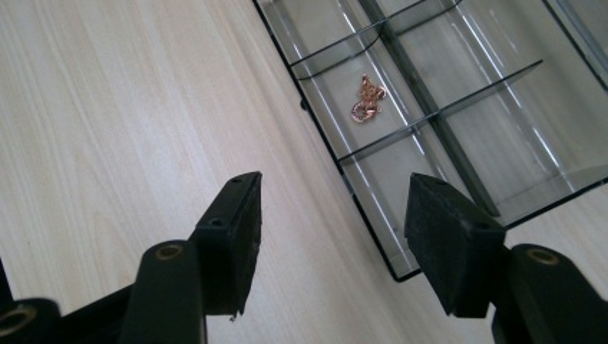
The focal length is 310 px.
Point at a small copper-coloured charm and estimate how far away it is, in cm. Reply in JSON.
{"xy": [364, 99], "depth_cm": 19.0}
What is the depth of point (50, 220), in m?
0.20
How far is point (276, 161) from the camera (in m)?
0.19
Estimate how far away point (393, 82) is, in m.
0.19
